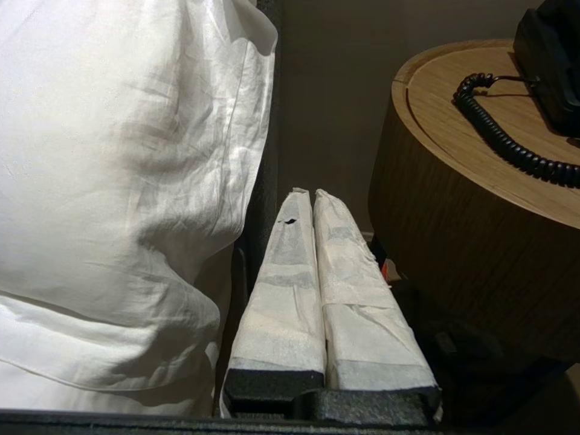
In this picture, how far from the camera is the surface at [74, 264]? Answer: 22.8 cm.
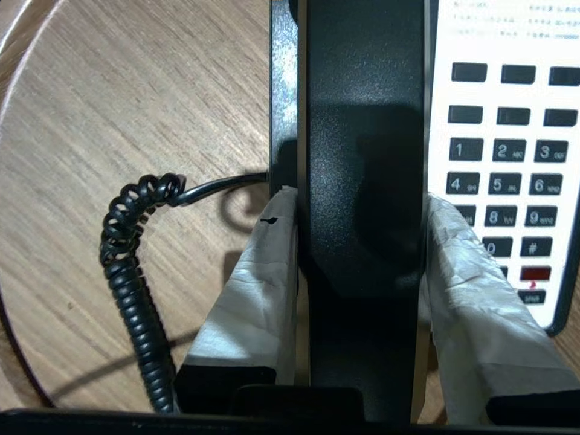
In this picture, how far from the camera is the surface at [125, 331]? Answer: 23.0 cm.
